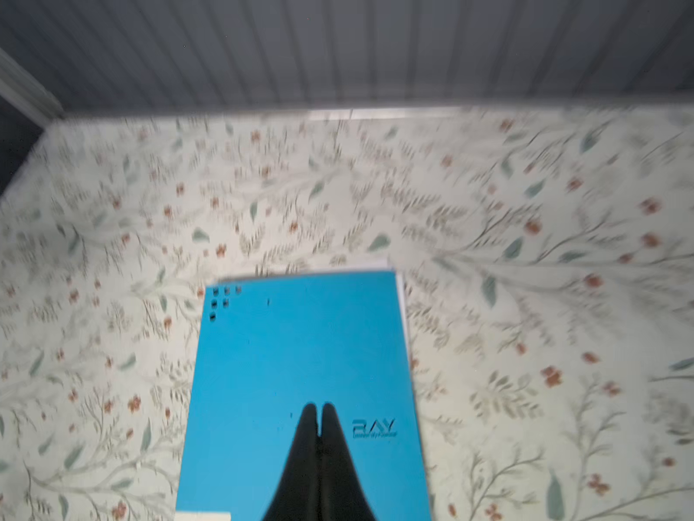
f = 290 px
camera to the files at (401,293) distance pls
Measure in cm. Answer in a sentence.
The photo places the files at (401,293) at a depth of 34.6 centimetres.
Distance of the files at (401,293) relative to the point at (142,47)? Measure in cm. Answer in a sentence.
The files at (401,293) lie at a distance from the point at (142,47) of about 55.5 centimetres.
Please compute the straight-line distance between the point at (49,454) and the point at (131,150). Measure in cm. Answer in a sentence.
The direct distance between the point at (49,454) and the point at (131,150) works out to 44.6 centimetres.
Ranking the point at (481,347) and the point at (131,150) by distance from the camera, which comes out farther? Answer in a sentence.
Ranking the point at (481,347) and the point at (131,150) by depth, the farther comes out as the point at (131,150).
How far away does the point at (518,264) sit from the point where this was shot? Measure in cm. Answer in a sentence.
The point at (518,264) has a depth from the camera of 34.1 centimetres.
Compare the point at (416,250) with the point at (252,186): which one is closer to the camera? Answer in a sentence.
Depth-wise, of the point at (416,250) and the point at (252,186), the nearer is the point at (416,250).
How far from the camera would you say the point at (142,47) is? Measure in cm. Answer in a sentence.
Along the camera's viewing axis, the point at (142,47) is 45.0 centimetres out.
